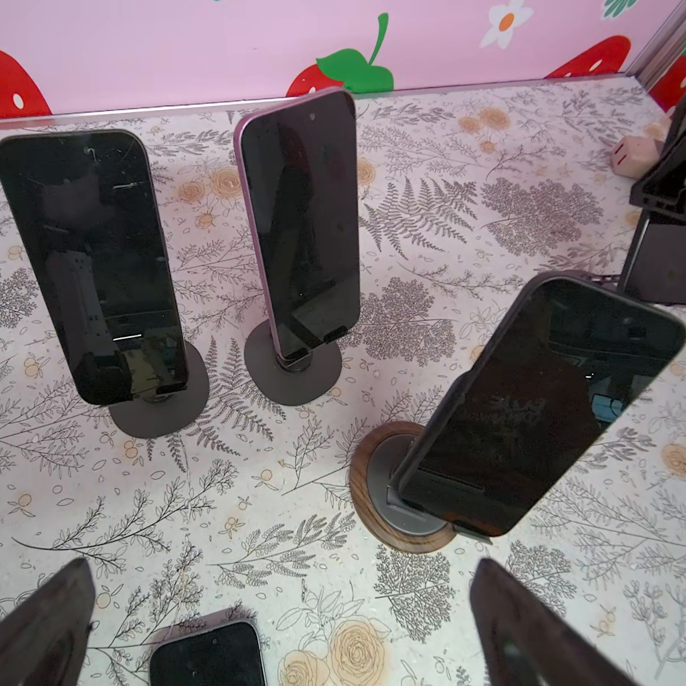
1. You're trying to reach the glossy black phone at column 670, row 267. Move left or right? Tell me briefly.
Confirmed: right.
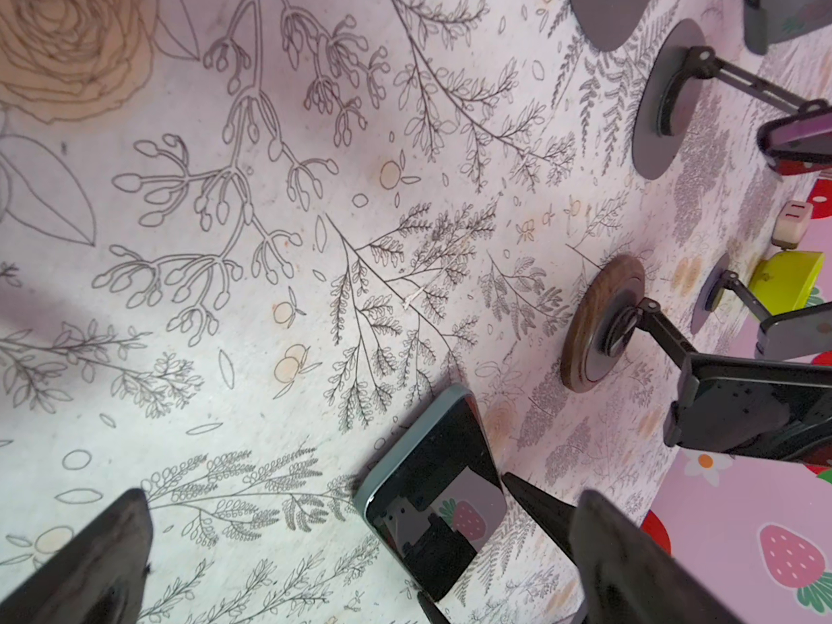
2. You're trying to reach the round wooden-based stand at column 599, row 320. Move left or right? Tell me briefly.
Confirmed: right.
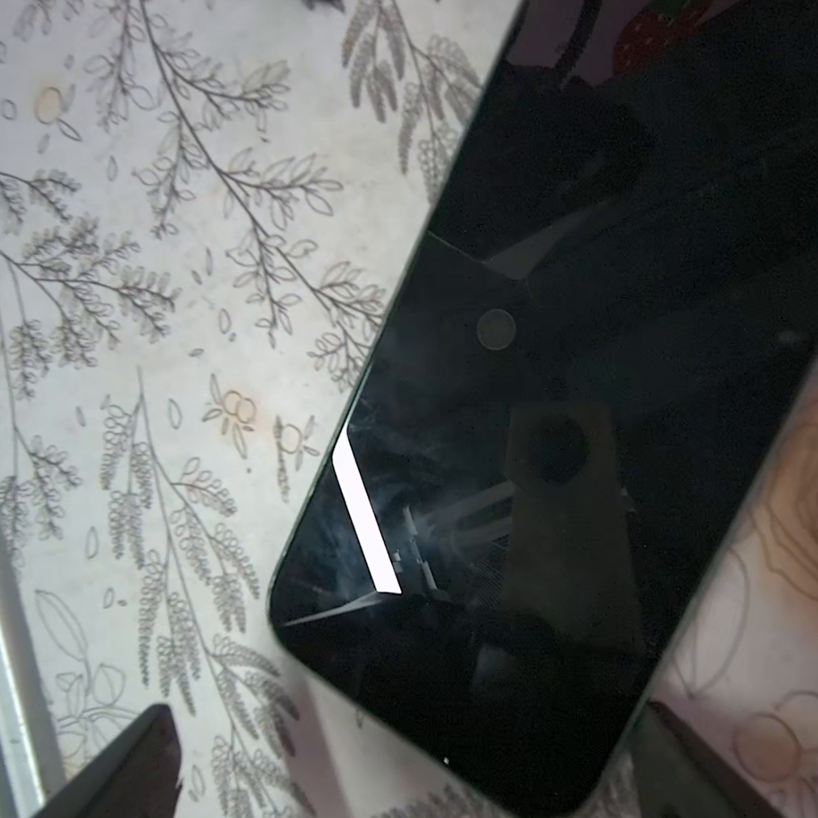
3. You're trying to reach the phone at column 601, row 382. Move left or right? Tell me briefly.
Confirmed: right.
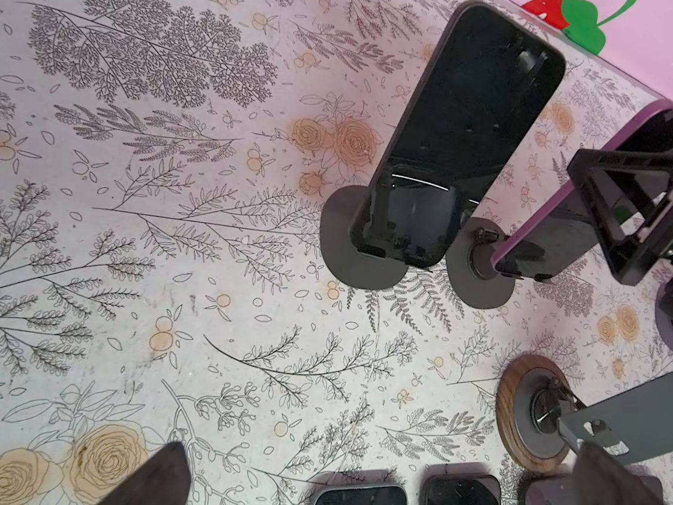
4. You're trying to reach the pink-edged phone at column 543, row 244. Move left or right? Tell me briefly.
Confirmed: right.
